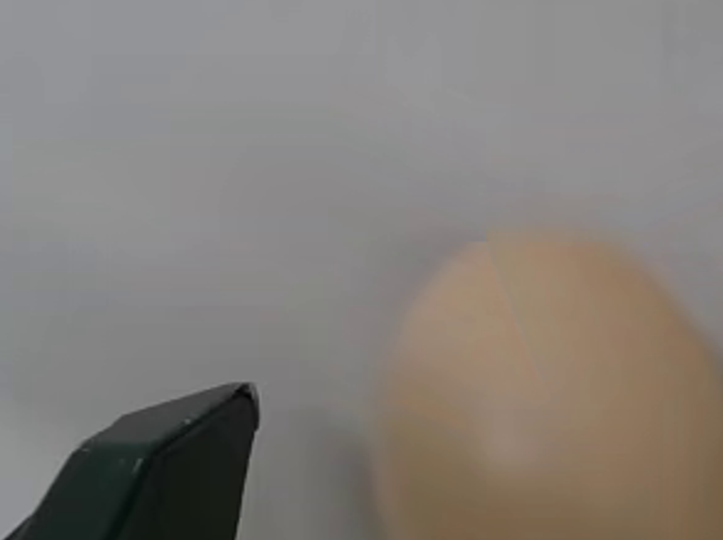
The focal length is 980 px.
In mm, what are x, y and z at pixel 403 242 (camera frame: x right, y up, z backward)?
(5, 3, -122)

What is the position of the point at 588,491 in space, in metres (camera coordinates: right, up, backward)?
(0.021, -0.020, -0.086)

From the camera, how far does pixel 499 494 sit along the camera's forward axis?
0.293 feet

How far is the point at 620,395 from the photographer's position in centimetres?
9.0

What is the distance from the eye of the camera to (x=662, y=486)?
87 millimetres

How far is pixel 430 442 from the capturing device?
0.312ft

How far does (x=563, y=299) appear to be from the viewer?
0.097 meters

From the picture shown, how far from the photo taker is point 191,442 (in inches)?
3.24

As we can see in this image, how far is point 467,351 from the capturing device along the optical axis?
0.096 m

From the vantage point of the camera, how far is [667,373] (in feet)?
0.302

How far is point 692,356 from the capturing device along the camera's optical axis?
0.312 ft

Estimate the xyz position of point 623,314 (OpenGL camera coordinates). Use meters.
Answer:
(0.026, -0.004, -0.096)
